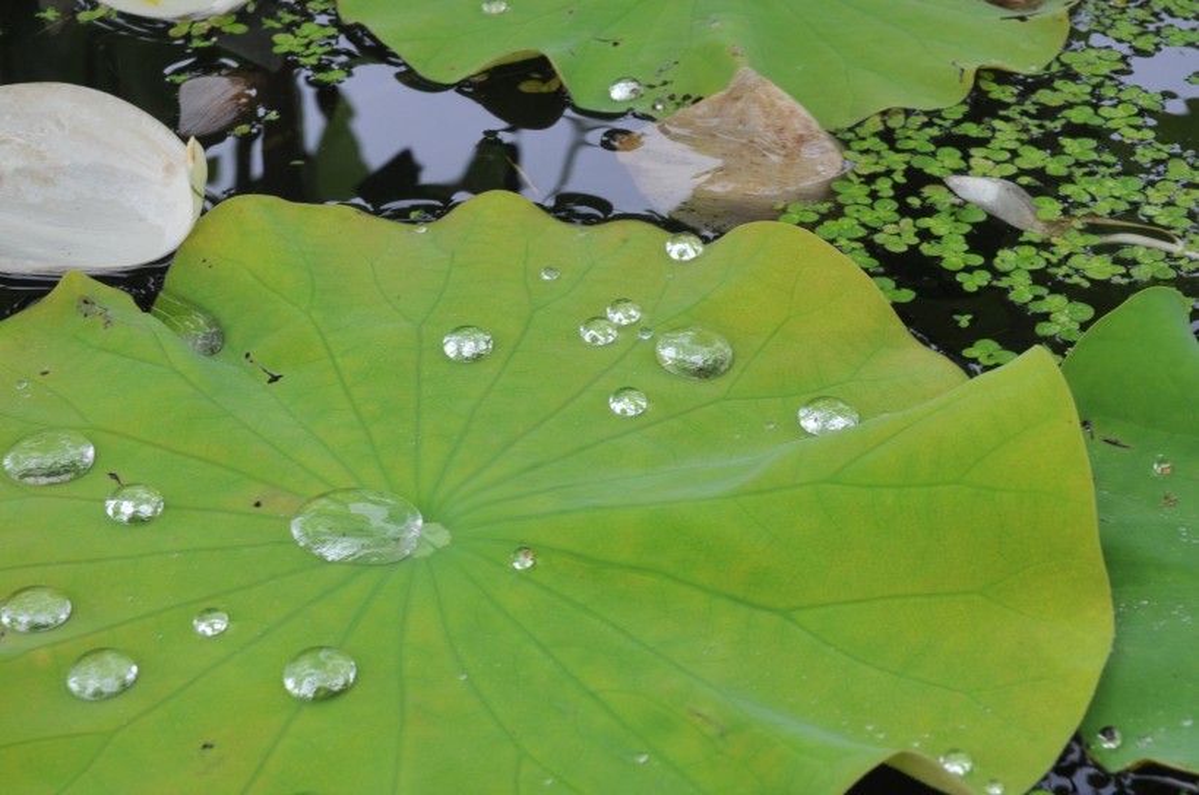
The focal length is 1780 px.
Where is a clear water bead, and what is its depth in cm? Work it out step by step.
Position in the image: (358, 526)
Opposite edges: (291, 525), (420, 528)
Span in the image = √((420 − 291)² + (528 − 525)²) = 129 px
Physical span ≈ 2.8 cm
Depth = focal length × physical span / span in the image = 1780 × 2.8 / 129 = 38.6 cm
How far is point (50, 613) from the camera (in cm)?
37.4
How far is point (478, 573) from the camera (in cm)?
37.7
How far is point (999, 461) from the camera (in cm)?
36.8
